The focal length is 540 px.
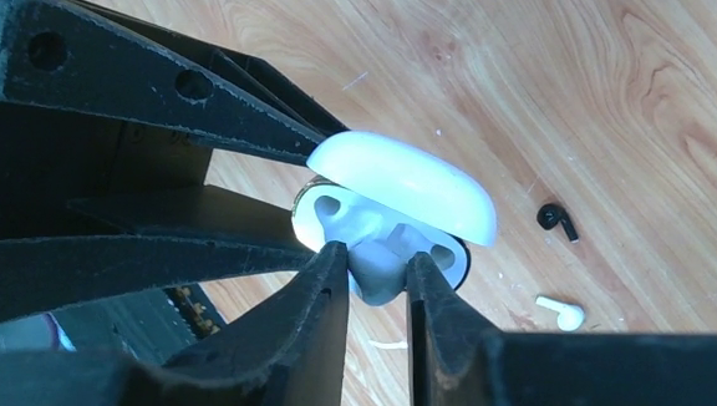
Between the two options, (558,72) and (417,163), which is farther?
(558,72)

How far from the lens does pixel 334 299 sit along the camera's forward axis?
0.125 meters

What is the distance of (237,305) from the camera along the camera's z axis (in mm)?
448

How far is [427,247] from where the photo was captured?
5.86 inches

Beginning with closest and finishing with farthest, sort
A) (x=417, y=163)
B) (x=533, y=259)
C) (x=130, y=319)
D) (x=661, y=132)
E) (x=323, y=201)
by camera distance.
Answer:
(x=417, y=163), (x=323, y=201), (x=661, y=132), (x=533, y=259), (x=130, y=319)

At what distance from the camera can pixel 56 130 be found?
13.2 cm

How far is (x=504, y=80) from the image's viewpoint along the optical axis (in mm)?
346

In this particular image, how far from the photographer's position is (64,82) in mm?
112

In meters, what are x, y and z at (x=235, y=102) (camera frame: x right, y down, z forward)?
(-0.031, -0.026, 0.138)

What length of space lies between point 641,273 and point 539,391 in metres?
0.347

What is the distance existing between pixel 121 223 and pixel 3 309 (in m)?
0.031

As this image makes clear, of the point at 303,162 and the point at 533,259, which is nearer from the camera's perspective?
the point at 303,162

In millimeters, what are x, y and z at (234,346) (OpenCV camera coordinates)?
(-18, 21, 80)

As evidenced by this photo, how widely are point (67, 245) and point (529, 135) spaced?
289 millimetres

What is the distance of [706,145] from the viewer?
308 millimetres

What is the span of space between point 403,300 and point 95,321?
0.291 m

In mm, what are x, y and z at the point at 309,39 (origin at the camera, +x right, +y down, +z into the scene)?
(-35, -120, 392)

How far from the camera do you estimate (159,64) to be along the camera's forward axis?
12.5 cm

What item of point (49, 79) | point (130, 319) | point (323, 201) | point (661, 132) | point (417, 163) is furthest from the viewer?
point (130, 319)

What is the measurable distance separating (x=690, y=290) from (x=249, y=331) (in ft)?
1.082

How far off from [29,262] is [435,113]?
285mm

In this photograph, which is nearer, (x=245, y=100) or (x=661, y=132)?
(x=245, y=100)

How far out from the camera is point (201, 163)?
0.626 feet
